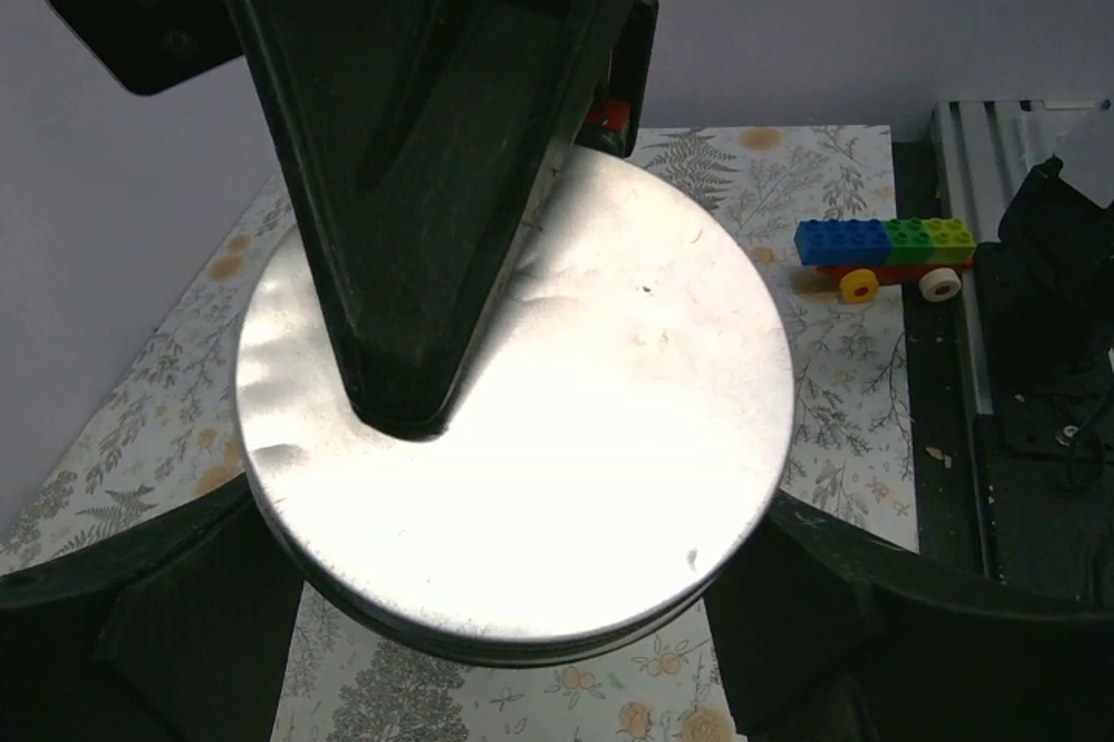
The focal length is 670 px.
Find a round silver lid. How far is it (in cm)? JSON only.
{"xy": [514, 540], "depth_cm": 8.3}
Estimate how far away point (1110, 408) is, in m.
0.429
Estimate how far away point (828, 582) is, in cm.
8.2
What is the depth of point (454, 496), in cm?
8.5
